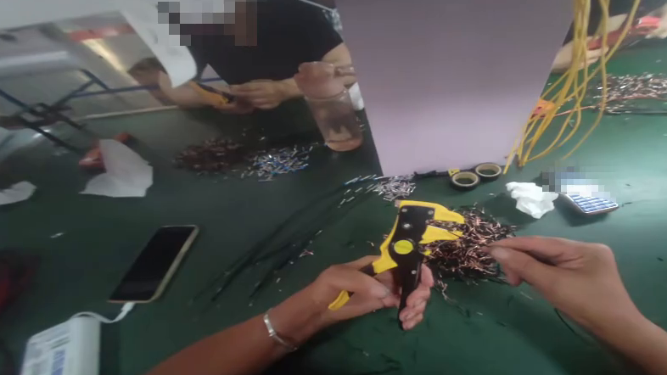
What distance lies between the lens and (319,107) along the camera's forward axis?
21.29 inches

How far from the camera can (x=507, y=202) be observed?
38.5 centimetres

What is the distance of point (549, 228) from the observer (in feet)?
1.071

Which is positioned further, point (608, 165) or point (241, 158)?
point (241, 158)

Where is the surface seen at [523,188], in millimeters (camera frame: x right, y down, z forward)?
(297, -1, 375)

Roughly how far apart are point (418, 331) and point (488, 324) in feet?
0.281

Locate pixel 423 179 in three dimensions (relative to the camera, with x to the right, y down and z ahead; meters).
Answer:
(0.163, -0.020, 0.471)

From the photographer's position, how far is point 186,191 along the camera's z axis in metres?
0.638

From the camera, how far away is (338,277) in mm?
245

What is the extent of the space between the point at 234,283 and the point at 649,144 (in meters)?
0.774

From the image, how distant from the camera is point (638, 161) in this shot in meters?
0.376

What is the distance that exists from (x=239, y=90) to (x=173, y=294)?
55.7 centimetres

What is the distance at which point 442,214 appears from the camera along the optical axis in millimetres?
242

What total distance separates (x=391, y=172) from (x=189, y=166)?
462 mm

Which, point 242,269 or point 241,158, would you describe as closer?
point 242,269

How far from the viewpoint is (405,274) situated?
0.242 meters

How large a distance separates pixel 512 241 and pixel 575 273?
0.179 ft

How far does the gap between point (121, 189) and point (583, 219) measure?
88.2 centimetres

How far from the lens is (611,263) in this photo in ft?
0.490

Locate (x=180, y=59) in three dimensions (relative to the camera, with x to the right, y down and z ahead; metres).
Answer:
(-0.103, -0.116, 0.249)
